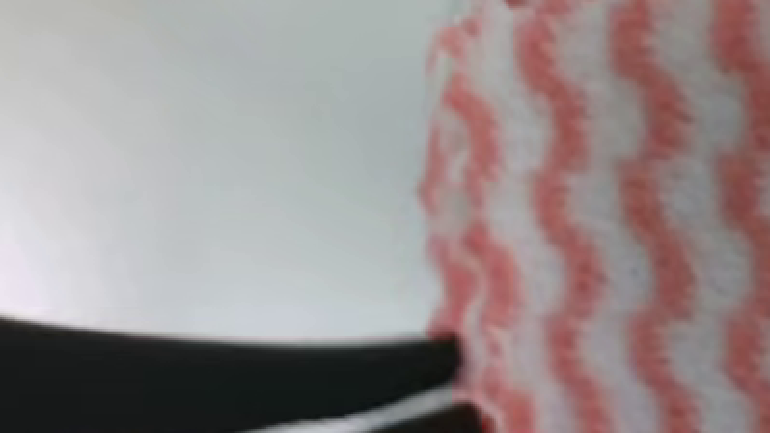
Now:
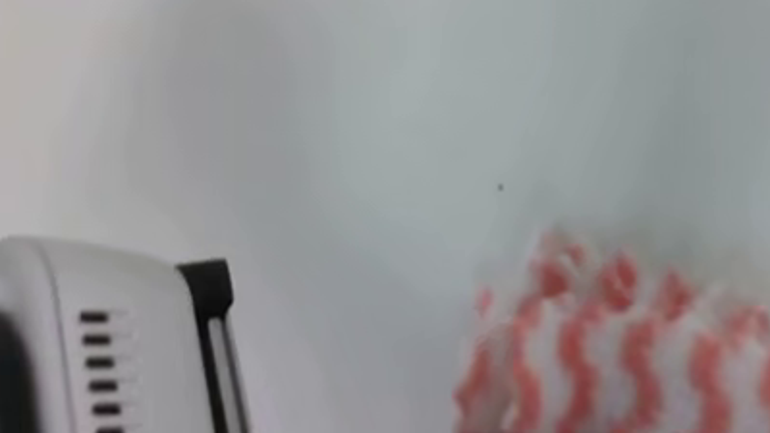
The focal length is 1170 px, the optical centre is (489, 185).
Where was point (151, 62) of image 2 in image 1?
out of view
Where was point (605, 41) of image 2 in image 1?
out of view
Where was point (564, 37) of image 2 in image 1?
out of view
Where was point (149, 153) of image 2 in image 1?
out of view
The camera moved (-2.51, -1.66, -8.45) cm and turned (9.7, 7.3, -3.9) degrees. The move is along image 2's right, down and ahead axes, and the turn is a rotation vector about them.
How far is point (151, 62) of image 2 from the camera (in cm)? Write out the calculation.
Same point in image 1: out of view, so can't triangulate
Depth ≈ 29.5 cm
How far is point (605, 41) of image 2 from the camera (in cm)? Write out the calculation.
Same point in image 1: out of view, so can't triangulate
Depth ≈ 25.1 cm
